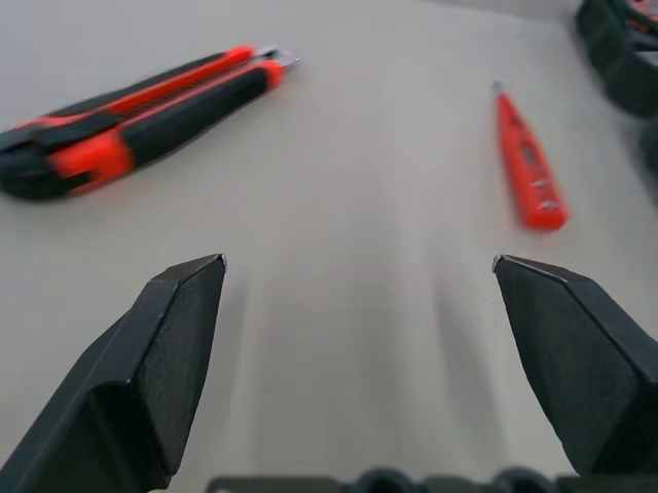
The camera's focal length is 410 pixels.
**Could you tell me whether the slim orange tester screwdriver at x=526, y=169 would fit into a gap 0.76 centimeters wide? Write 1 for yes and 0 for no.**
0

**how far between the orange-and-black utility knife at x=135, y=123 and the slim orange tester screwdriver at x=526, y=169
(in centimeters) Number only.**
16.4

